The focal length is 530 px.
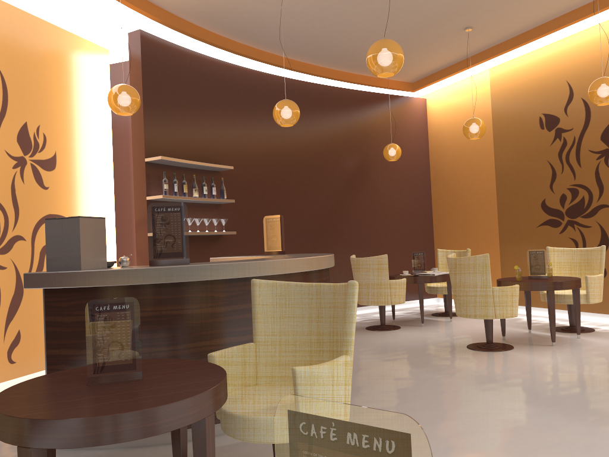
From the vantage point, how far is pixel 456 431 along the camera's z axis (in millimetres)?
3257

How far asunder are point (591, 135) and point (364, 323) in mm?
3989

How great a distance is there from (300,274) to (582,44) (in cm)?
568

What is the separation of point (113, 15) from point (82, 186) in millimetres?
1982

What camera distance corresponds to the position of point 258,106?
25.6 ft

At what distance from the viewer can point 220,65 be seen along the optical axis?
7301 mm

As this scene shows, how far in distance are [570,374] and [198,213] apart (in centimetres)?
456

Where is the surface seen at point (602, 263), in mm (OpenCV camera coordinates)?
(3550, 422, 6289)

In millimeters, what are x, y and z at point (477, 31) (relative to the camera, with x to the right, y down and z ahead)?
(2370, -2704, 7234)

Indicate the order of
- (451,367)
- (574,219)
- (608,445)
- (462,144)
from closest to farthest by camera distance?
(608,445) < (451,367) < (574,219) < (462,144)

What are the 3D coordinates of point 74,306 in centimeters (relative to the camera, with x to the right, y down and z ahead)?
(-142, 48, 324)

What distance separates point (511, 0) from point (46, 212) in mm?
5889

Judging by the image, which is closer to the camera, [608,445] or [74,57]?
[608,445]

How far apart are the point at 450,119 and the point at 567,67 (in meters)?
2.29

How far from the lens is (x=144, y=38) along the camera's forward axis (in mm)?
6217

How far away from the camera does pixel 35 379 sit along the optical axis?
222 cm

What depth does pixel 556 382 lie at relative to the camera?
4198 millimetres

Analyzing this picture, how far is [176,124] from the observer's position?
260 inches

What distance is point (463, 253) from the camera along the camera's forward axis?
8294 millimetres

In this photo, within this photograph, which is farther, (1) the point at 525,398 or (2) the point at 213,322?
(1) the point at 525,398

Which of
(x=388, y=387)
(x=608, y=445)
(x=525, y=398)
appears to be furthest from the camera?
(x=388, y=387)

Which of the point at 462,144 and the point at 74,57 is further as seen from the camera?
the point at 462,144

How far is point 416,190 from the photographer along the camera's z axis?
960 cm
